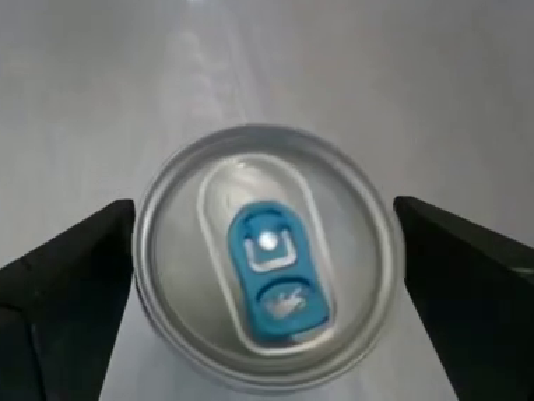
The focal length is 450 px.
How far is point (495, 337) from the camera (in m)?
0.07
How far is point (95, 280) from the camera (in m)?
0.08
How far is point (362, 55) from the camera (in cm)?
28.6
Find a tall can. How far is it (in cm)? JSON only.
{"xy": [270, 248], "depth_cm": 9.3}
